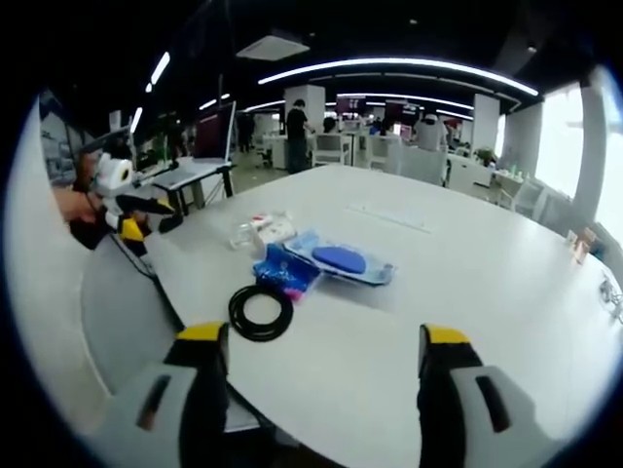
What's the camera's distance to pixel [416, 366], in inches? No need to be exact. 9 inches
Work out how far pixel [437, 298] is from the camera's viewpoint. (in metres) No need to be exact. 0.32 metres
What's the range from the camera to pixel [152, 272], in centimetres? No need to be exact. 37 centimetres
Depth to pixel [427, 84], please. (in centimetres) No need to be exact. 381 centimetres
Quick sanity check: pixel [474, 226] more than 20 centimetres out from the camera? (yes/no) yes
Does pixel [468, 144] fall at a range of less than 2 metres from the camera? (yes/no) no
